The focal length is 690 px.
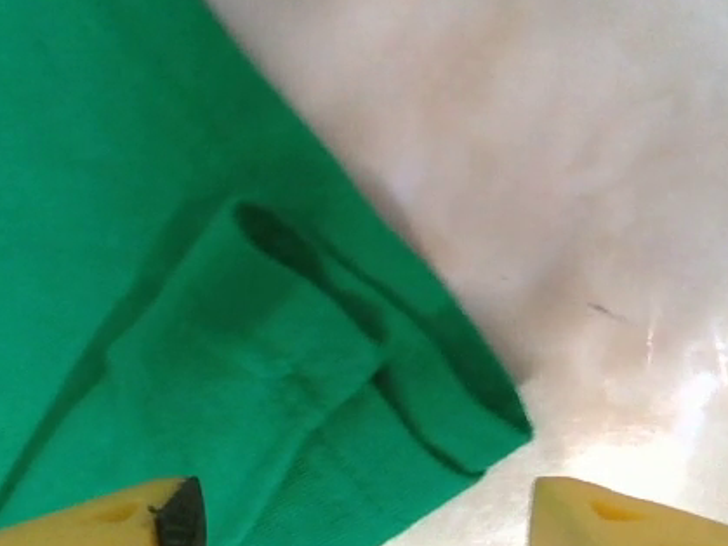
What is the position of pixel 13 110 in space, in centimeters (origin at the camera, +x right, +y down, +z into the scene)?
(-6.9, -3.2, 13.3)

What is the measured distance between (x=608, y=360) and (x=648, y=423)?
0.013 m

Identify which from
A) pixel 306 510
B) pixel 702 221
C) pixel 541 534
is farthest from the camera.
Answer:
pixel 306 510

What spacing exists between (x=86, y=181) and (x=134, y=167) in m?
0.011

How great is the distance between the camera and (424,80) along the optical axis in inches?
4.59

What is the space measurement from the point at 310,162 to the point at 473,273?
35 millimetres

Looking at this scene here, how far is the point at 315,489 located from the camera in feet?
0.428

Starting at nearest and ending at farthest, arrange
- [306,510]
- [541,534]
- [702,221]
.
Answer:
[541,534]
[702,221]
[306,510]

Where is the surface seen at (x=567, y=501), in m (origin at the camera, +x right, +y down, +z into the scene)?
(0.024, 0.027, 0.082)

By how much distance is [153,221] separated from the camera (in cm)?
13.2

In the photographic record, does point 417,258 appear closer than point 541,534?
No

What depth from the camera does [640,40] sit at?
0.108 m

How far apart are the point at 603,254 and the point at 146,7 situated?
9.3 centimetres

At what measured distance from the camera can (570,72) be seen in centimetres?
11.1

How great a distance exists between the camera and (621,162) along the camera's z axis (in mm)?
113

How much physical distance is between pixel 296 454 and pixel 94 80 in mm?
80

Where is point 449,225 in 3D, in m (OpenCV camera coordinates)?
(0.015, -0.008, 0.121)

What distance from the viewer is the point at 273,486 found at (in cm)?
13.0

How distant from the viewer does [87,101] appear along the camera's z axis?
12.9 centimetres

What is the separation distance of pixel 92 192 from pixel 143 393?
1.60 inches

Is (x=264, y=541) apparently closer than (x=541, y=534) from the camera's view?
No

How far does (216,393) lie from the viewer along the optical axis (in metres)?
0.128
